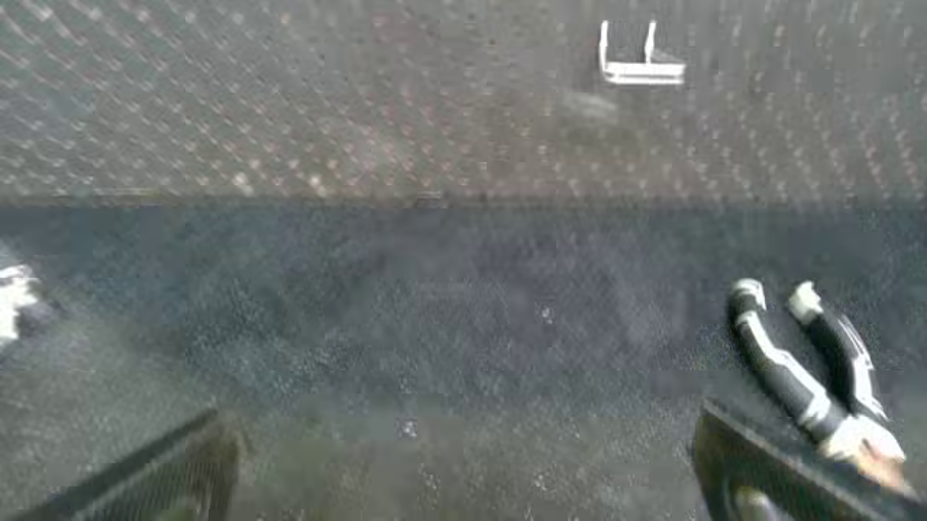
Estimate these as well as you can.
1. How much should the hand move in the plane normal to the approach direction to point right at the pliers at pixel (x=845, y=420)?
18.2 cm to the right, 9.4 cm down
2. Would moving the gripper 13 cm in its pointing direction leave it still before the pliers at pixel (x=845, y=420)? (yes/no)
no
